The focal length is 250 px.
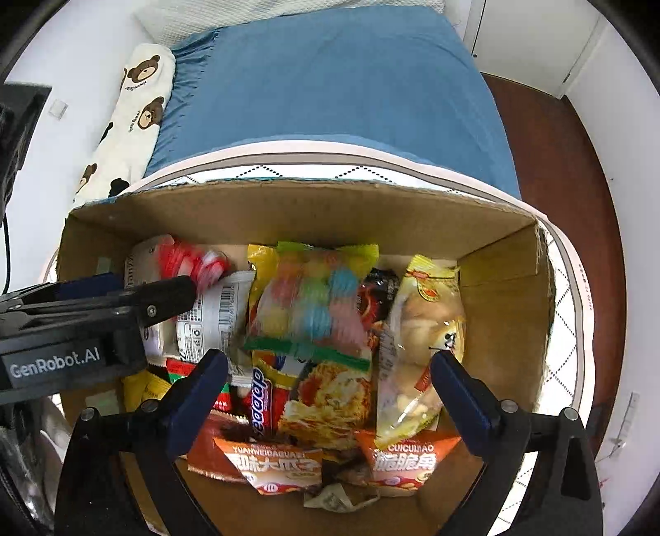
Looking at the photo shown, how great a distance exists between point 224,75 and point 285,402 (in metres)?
1.10

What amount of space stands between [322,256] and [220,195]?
0.265 feet

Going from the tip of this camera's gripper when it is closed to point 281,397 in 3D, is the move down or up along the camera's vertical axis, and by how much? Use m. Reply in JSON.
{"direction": "down", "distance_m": 0.050}

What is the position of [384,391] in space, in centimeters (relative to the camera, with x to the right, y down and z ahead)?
(3.8, 7.5, 15.5)

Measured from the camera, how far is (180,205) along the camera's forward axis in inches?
5.08

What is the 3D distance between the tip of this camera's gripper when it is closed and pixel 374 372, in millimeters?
59

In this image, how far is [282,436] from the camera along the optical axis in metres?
0.17

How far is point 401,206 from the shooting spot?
11.6 centimetres

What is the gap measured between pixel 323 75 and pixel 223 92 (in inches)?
14.55

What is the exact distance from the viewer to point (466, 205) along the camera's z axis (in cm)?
10.3

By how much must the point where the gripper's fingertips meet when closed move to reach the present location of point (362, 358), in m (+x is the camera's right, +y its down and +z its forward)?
(0.023, 0.017, 0.035)

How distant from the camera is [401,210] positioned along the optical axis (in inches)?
4.74

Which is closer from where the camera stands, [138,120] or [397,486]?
[397,486]

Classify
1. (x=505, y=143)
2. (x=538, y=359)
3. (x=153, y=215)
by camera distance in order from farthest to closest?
(x=505, y=143), (x=153, y=215), (x=538, y=359)

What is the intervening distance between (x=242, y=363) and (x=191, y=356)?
46 mm

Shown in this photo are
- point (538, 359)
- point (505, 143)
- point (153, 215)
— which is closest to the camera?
point (538, 359)

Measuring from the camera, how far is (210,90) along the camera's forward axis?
2.324ft

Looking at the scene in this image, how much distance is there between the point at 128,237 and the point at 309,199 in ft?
0.66

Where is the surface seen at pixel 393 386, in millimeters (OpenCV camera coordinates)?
(44, 71, 153)

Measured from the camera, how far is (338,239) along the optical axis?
174mm

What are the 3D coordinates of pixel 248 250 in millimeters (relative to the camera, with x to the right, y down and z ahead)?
(-62, -22, 198)

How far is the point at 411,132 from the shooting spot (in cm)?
62.9

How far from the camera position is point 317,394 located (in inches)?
6.49

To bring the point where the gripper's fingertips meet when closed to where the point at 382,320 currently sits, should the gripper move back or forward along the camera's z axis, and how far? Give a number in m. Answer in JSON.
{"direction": "forward", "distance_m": 0.041}

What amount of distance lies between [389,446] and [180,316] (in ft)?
0.62

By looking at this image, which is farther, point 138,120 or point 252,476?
point 138,120
